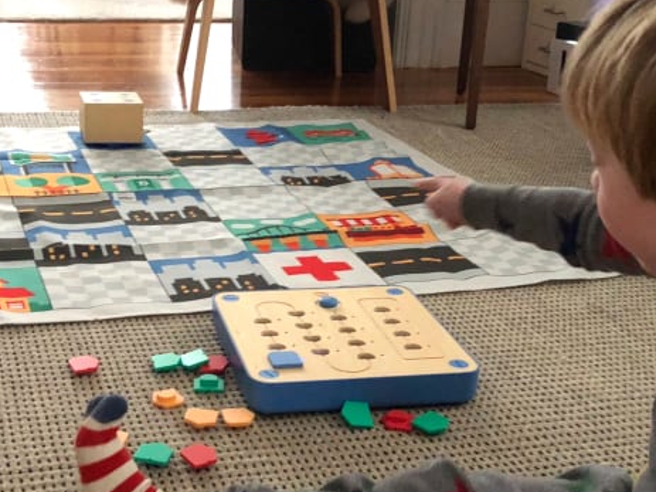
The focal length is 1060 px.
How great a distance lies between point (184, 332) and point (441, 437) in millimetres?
342

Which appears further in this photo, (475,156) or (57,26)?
(57,26)

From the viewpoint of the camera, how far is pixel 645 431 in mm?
1098

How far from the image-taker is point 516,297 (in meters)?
1.41

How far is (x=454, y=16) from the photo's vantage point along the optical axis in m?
3.01

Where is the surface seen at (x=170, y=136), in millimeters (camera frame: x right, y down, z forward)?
(-309, -214, 2058)

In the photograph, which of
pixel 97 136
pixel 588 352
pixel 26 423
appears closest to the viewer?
pixel 26 423

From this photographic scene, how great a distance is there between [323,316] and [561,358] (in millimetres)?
281

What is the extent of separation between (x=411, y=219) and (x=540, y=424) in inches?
24.2

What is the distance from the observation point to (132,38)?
10.2 feet

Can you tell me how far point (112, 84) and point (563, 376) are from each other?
1.61 meters

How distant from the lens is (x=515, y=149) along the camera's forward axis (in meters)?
2.11

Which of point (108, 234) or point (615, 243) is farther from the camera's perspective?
point (108, 234)

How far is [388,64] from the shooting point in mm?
2376

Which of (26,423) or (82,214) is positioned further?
(82,214)

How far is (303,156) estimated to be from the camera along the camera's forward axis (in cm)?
198

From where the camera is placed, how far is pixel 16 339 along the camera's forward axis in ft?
3.90

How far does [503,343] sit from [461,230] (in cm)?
38

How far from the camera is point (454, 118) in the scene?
2.37 metres

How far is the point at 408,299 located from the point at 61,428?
453 mm

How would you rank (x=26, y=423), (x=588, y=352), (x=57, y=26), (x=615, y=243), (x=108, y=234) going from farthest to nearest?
(x=57, y=26)
(x=108, y=234)
(x=588, y=352)
(x=26, y=423)
(x=615, y=243)

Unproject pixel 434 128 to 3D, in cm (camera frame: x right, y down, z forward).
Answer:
(22, -25, 226)

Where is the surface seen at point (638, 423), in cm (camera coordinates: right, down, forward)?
(32, 18, 111)
